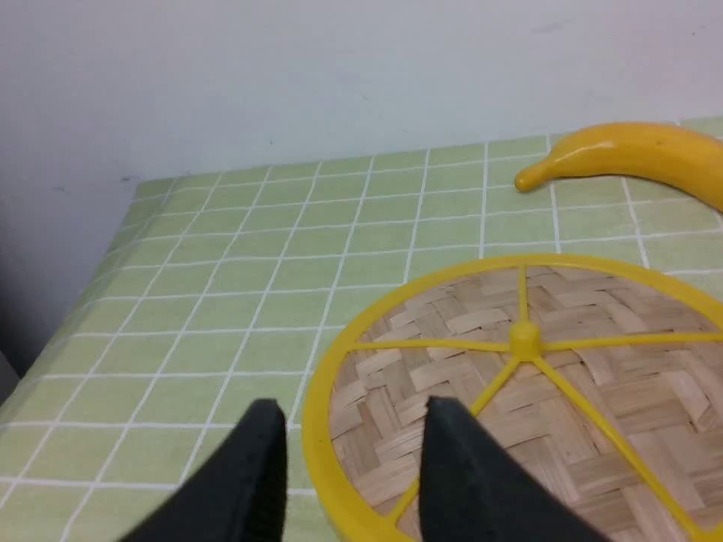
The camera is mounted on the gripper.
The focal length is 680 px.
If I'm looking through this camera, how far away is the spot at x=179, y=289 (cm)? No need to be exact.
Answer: 45 centimetres
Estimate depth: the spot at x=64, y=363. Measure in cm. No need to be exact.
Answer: 40 centimetres
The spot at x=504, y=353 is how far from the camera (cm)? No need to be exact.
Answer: 32 centimetres
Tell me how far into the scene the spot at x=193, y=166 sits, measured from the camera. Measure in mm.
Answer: 584 millimetres
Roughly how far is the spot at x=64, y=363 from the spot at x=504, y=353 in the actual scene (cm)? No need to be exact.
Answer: 26 centimetres
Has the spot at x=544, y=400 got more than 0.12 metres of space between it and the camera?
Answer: Yes
